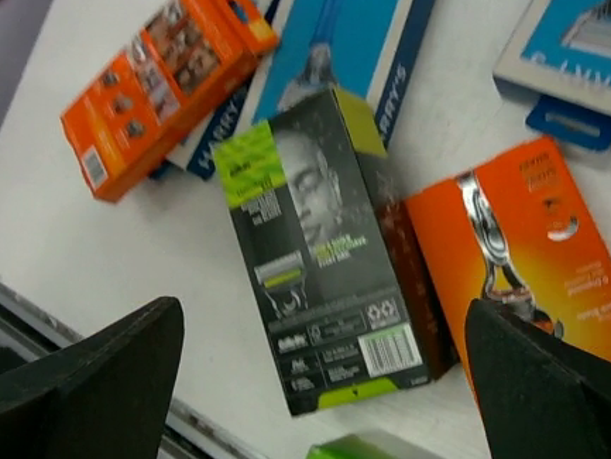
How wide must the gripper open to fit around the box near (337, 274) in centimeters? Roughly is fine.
10 centimeters
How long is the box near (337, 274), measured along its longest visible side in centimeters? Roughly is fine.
17 centimeters
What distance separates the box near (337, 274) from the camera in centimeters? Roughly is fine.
32 centimeters
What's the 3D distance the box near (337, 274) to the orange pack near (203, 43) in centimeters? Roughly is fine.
22 centimeters
